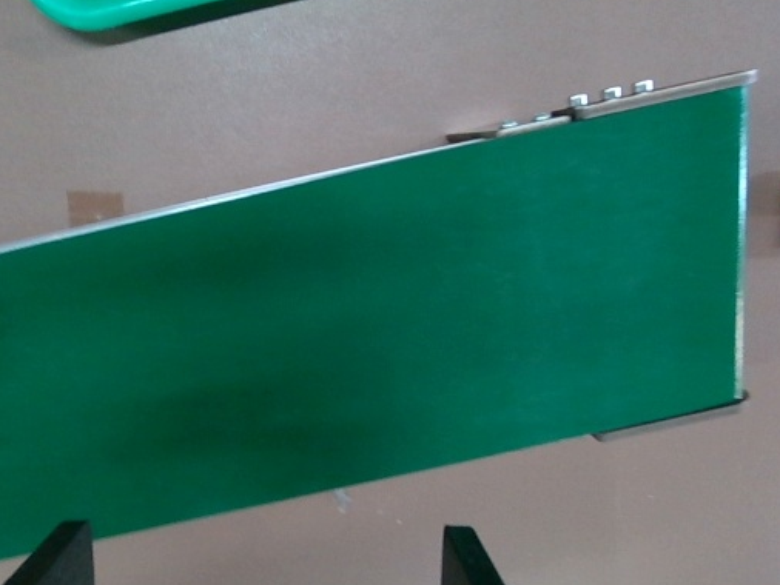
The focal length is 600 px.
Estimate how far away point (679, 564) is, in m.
0.41
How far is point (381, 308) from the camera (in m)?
0.27
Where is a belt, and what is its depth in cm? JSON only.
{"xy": [324, 354], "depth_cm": 27.1}
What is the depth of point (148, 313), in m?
0.26
